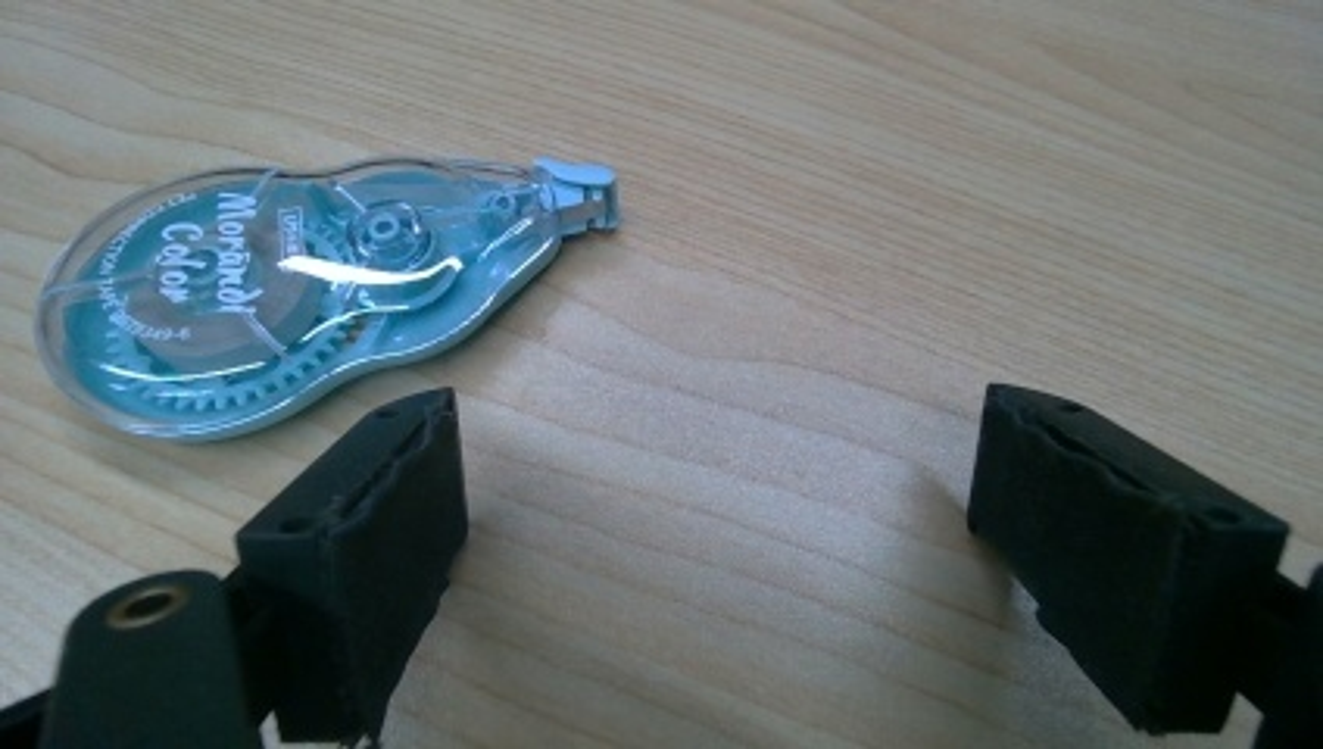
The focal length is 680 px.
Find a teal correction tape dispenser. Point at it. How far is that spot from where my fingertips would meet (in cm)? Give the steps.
Where the fingertips would meet: at (714, 413), depth: about 11.2 cm
Teal correction tape dispenser: at (254, 285), depth: about 10.8 cm
Forward = object depth - fingertip depth = 10.8 - 11.2 = -0.4 cm
Right of the fingertips: about -7.4 cm
Down from the fingertips: about -2.1 cm
Distance = sqrt(forward^2 + right^2 + down^2) = sqrt((-0.4)^2 + (-7.4)^2 + (-2.1)^2) = 7.7 cm
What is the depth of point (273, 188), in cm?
11.6
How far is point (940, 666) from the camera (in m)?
0.094
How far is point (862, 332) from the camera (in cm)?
12.1
